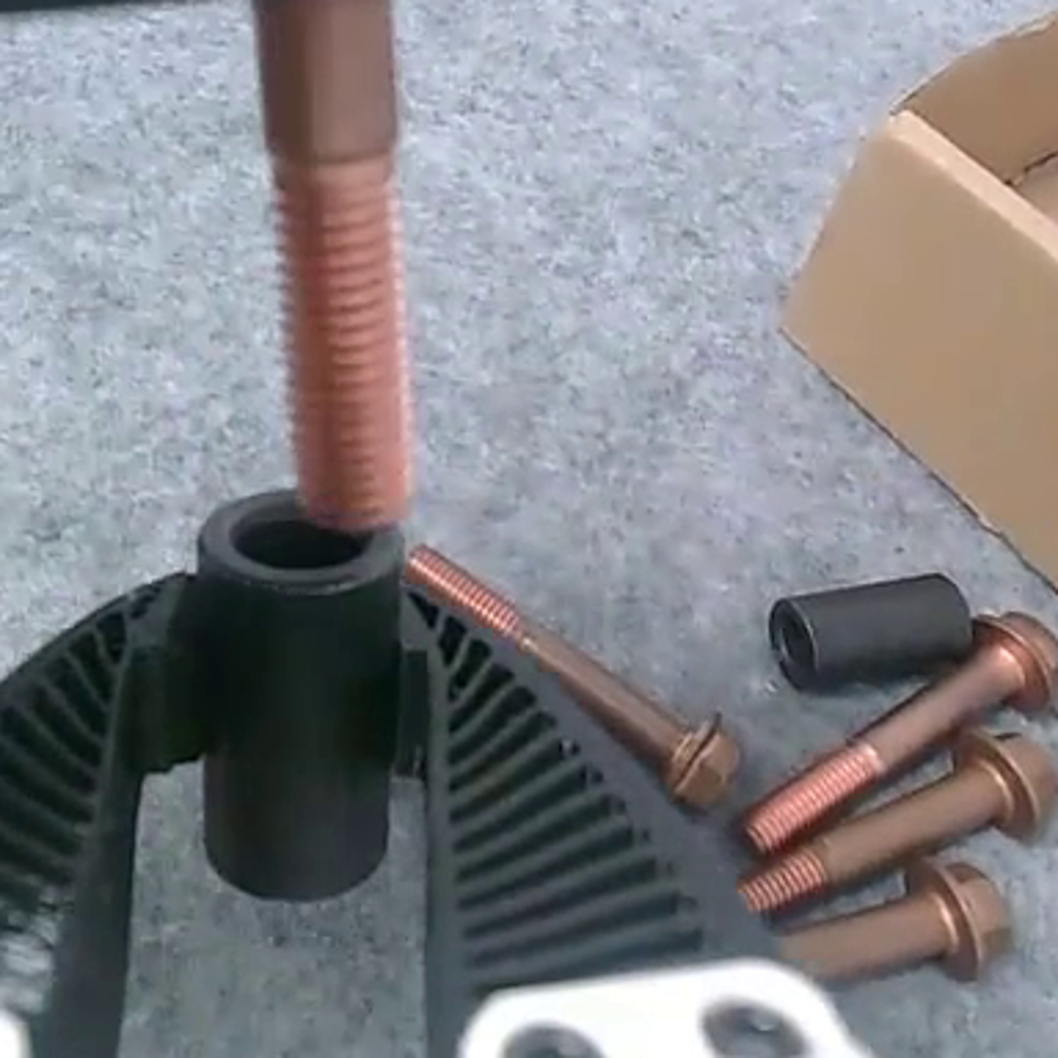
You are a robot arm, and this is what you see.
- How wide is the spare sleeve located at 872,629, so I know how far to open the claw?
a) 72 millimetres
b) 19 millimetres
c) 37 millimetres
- b)
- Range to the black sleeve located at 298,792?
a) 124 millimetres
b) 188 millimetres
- a)
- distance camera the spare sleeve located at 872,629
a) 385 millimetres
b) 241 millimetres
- b)
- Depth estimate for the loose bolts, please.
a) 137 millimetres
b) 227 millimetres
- b)
